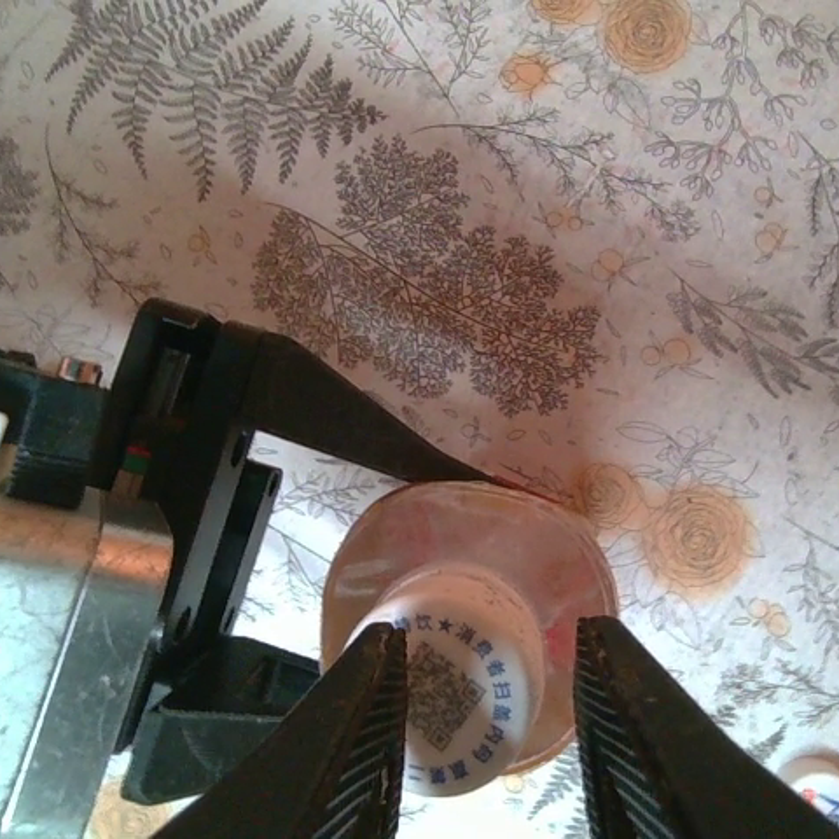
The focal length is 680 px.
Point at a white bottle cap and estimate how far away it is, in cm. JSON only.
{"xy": [474, 638], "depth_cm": 9.8}
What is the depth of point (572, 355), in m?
0.287
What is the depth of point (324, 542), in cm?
28.8
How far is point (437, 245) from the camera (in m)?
0.294
